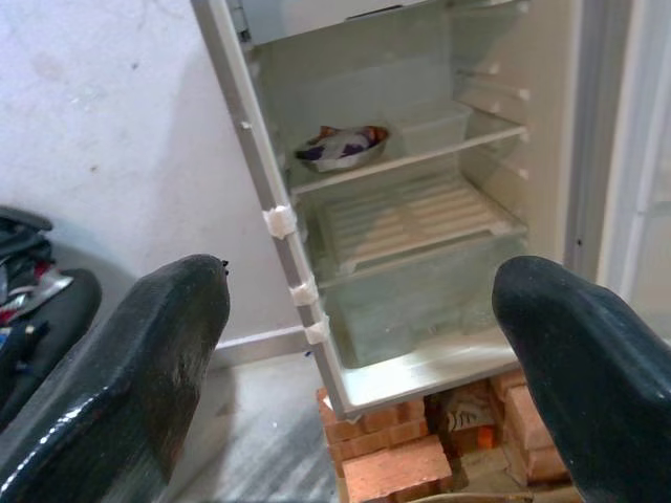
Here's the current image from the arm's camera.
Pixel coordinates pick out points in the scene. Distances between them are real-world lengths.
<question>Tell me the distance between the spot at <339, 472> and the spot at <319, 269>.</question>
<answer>Roughly 457 millimetres.</answer>
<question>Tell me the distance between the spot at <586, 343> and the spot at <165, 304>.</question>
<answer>Roughly 69 millimetres.</answer>
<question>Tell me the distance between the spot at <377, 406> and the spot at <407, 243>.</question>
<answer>Roughly 311 millimetres.</answer>
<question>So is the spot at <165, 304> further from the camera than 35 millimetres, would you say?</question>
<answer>Yes.</answer>
